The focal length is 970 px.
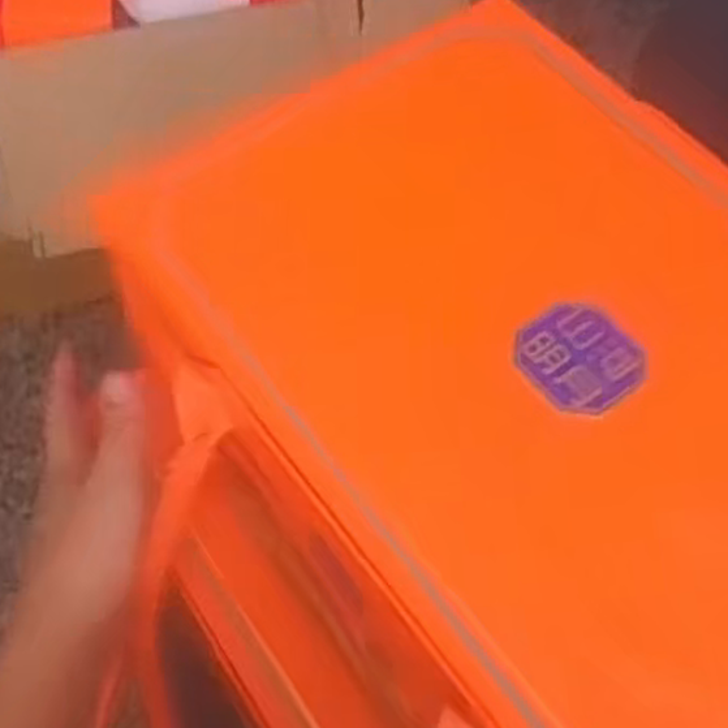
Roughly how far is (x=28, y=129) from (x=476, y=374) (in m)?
0.59

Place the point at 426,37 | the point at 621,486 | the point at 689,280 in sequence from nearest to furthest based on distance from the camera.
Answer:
1. the point at 621,486
2. the point at 689,280
3. the point at 426,37

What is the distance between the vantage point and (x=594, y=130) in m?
0.43

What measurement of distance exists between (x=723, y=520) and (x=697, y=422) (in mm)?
36

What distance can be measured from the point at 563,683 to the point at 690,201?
20.3 centimetres

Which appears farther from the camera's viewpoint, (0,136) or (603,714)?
(0,136)

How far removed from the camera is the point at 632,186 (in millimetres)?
416

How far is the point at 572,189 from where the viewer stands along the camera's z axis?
423mm

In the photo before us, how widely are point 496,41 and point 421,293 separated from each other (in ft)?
0.45

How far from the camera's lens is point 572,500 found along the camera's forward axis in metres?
0.35

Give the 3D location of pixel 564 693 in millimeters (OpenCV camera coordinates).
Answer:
(64, 105, 321)

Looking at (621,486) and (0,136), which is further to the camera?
(0,136)

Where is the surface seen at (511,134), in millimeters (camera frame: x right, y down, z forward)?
(66, -103, 438)

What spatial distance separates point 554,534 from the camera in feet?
1.14

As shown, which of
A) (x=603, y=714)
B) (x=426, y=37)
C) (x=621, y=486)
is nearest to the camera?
(x=603, y=714)

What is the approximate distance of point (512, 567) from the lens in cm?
33.9

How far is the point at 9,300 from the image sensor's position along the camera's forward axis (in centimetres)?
191.8

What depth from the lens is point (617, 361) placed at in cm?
37.7

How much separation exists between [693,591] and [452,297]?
14.3cm

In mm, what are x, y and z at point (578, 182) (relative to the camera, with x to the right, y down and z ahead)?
(93, -78, 424)

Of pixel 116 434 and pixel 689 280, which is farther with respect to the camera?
pixel 116 434

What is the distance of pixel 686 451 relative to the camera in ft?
1.19
